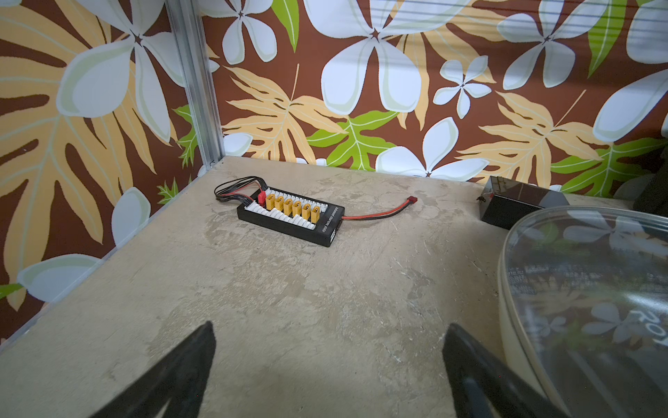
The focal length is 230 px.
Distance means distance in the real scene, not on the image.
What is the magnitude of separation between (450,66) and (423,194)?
215 mm

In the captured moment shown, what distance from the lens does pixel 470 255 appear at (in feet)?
0.995

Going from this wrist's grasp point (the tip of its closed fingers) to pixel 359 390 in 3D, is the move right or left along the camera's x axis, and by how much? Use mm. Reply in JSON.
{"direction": "right", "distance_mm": 21}

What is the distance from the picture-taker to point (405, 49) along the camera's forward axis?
15.82 inches

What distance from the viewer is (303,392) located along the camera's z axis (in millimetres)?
177

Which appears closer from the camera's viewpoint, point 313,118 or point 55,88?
point 55,88

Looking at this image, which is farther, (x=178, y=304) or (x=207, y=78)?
(x=207, y=78)

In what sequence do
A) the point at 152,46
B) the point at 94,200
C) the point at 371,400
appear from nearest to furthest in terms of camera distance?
the point at 371,400
the point at 94,200
the point at 152,46

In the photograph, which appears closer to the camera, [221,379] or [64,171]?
[221,379]

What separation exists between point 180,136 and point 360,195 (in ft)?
1.151

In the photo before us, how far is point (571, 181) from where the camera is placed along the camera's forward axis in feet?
1.610

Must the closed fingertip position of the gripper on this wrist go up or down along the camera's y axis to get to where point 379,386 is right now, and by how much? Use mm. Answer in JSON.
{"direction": "down", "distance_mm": 82}

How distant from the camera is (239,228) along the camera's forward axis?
1.036 ft

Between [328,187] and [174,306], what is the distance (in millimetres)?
269

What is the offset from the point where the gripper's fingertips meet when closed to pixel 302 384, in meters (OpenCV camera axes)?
(-0.023, 0.079, 0.085)

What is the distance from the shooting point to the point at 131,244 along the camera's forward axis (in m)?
0.282

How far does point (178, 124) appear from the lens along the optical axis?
1.414ft

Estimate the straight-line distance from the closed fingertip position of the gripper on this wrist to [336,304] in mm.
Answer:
147

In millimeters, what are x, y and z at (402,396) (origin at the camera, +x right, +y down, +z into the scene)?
(55, 137, 178)

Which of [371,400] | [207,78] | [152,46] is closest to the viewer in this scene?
[371,400]

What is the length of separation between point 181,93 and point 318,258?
1.293ft

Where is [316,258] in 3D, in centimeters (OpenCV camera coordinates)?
(-1.8, 6.0, 28.2)

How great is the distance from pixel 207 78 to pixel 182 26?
7.8 cm

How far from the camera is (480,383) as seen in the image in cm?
7.1

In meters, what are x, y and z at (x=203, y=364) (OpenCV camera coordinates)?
(-0.047, 0.055, 0.086)

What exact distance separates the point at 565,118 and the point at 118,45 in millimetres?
725

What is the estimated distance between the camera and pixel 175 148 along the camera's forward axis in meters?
0.430
